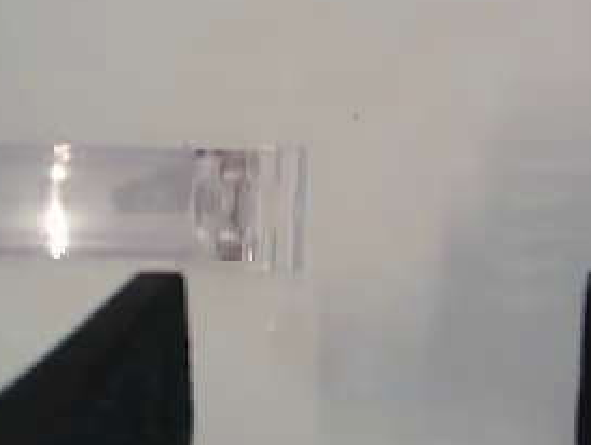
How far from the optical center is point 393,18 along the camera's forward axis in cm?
33.2

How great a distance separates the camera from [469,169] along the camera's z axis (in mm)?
330

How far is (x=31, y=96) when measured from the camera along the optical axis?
0.336m

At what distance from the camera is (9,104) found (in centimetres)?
33.6

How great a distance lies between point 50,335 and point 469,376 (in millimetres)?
129

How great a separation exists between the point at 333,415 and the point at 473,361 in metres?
0.046

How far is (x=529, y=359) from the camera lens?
1.079 ft

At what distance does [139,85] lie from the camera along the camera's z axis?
1.097 feet

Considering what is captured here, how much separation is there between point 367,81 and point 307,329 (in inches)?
3.15

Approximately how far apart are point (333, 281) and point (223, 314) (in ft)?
0.115

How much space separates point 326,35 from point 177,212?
7.3 centimetres

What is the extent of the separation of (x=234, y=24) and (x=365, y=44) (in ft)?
0.139

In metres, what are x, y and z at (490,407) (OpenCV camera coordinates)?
(0.061, 0.057, 0.329)

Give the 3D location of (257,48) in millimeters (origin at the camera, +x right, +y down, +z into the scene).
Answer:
(-12, -55, 333)

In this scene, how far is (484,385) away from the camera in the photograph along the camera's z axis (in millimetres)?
329

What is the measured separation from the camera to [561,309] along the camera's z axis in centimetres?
32.9

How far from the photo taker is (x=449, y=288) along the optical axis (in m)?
0.330

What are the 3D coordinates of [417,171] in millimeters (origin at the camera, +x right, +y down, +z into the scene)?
(39, -16, 331)
